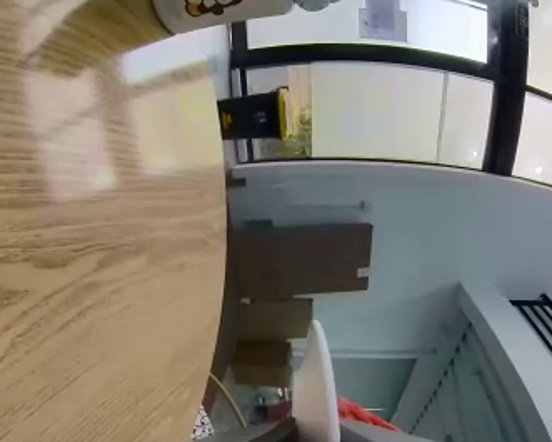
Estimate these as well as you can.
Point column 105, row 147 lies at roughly 16 cm from the camera.
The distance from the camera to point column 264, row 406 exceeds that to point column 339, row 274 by 85 cm.
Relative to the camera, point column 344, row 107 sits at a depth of 219 cm.
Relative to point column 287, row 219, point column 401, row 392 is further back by 45 cm.
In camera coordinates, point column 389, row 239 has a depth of 213 cm.
